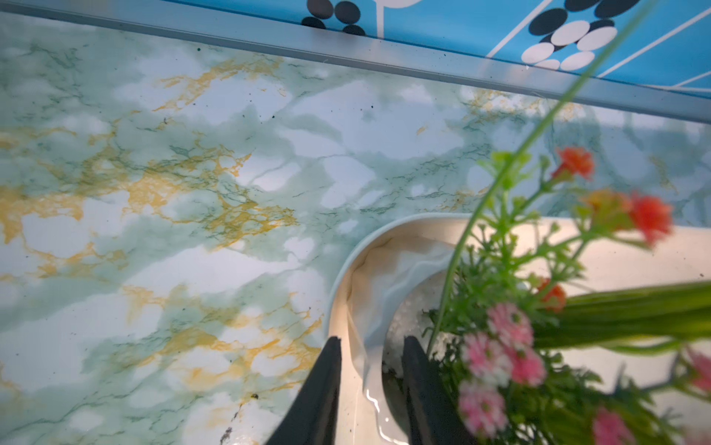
What's the along-axis gap between the gripper tips and the metal strip?
=> 15.0 centimeters
From the wrist camera, does the metal strip show up left or right of the gripper?
=> left
To have my jaws aim straight at the metal strip, which way in my camera view: up or down?
=> up
